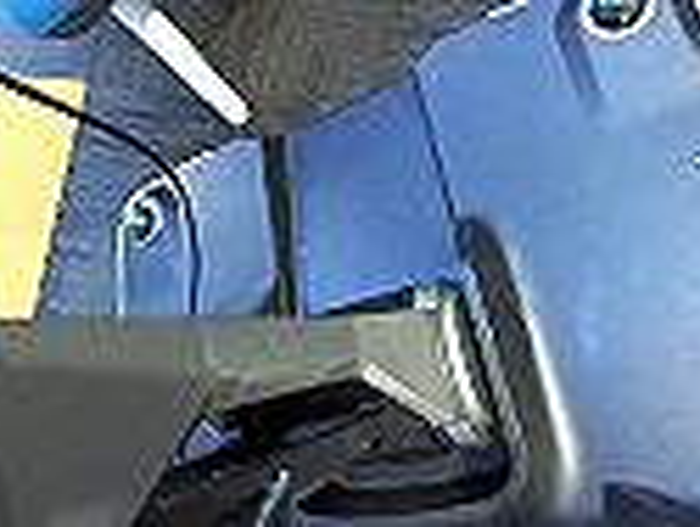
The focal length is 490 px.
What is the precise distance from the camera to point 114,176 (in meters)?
1.030

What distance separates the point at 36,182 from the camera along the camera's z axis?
1.112 m

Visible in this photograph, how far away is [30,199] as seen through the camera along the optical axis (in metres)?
1.109

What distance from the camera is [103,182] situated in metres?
1.045

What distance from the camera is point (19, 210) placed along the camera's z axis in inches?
43.76

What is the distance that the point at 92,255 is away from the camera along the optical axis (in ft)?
3.375

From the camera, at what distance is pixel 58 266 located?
1076 millimetres
